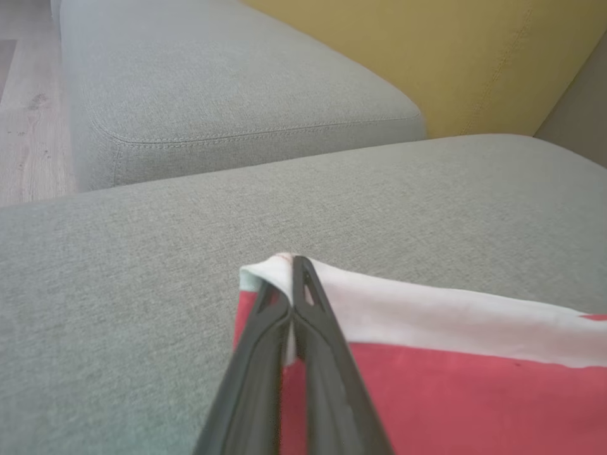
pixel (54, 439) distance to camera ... 92 mm
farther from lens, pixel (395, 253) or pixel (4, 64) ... pixel (4, 64)
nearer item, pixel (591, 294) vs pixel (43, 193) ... pixel (591, 294)
